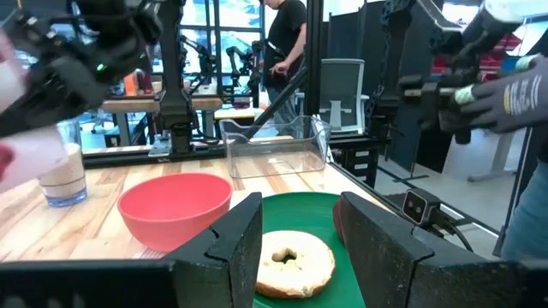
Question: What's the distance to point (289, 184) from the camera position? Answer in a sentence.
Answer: In this image, the depth of point (289, 184) is roughly 23 inches.

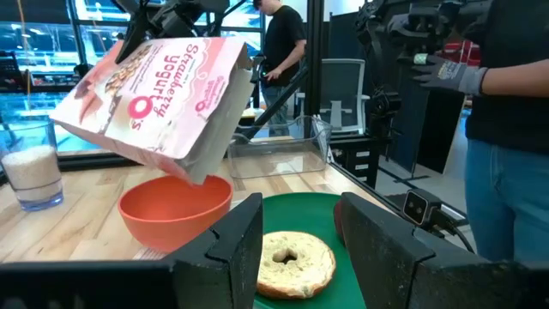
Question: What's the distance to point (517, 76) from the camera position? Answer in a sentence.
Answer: In this image, the depth of point (517, 76) is roughly 22 inches.

